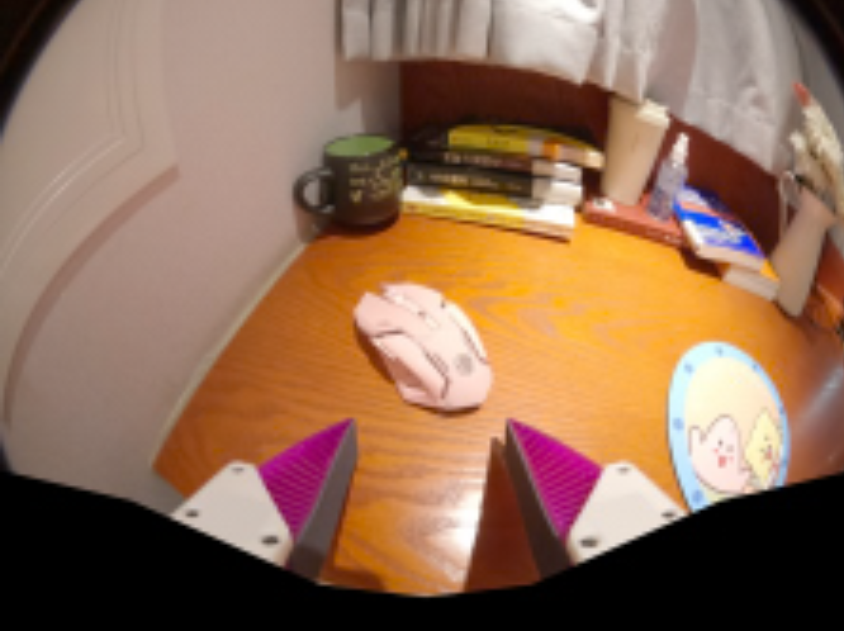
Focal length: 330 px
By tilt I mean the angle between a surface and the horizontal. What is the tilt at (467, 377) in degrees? 39
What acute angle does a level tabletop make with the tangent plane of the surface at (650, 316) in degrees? 0
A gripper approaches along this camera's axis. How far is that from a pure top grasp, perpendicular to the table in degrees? 43
